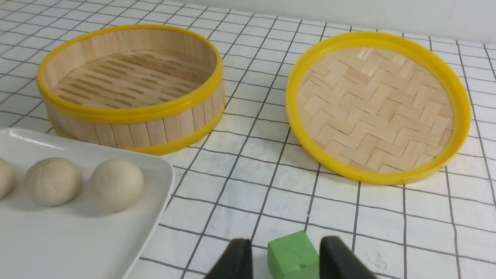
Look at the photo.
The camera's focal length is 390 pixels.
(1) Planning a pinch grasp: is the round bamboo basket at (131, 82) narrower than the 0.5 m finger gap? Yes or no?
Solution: Yes
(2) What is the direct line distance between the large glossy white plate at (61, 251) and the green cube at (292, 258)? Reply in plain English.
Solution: Around 0.210 m, point to point.
